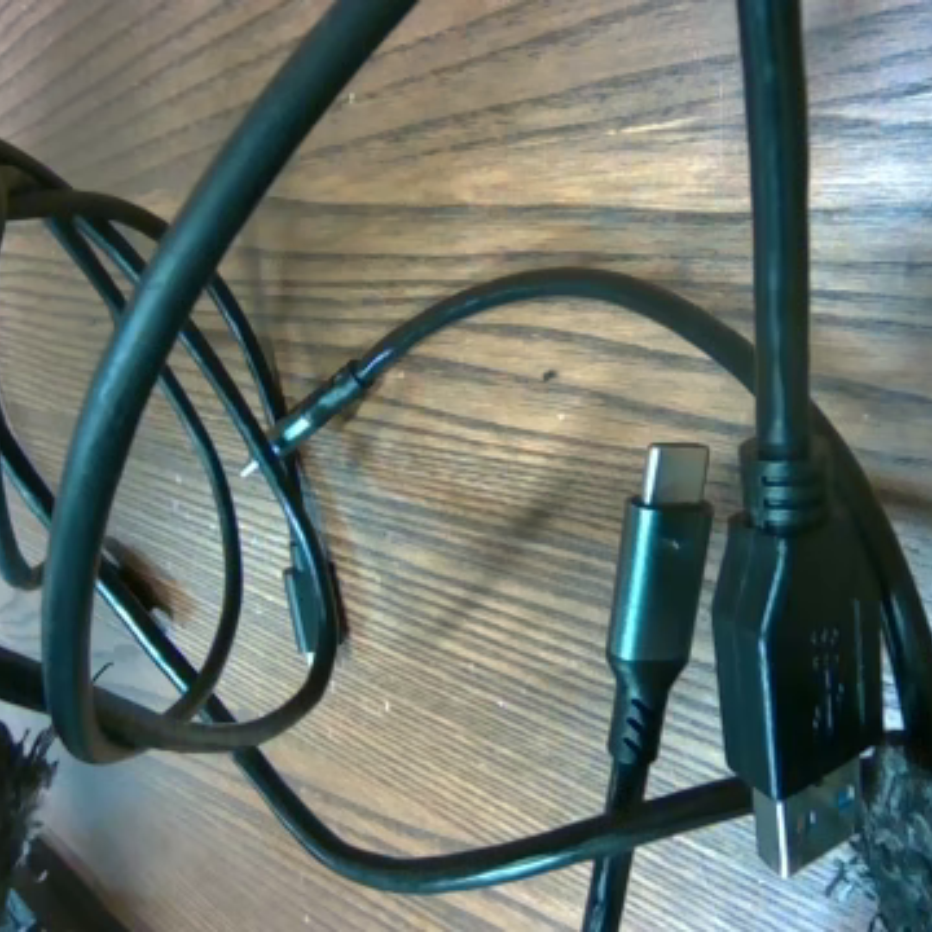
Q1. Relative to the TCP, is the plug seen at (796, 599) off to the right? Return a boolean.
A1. True

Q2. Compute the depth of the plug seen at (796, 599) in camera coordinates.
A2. The camera is 3.3 inches from the plug seen at (796, 599).

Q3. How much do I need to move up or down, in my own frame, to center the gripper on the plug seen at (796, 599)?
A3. Just 0.9 inches up.

